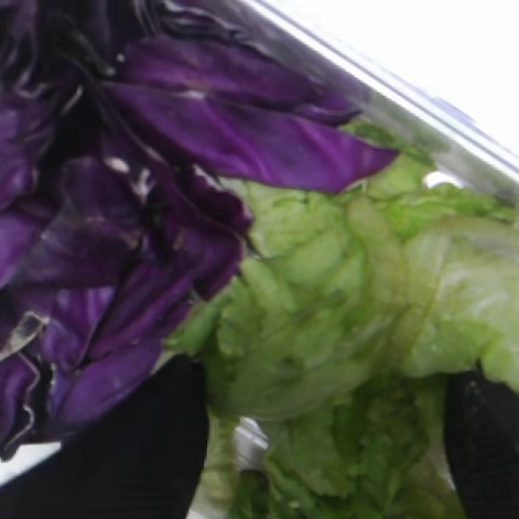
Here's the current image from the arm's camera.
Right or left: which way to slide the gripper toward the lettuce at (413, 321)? right
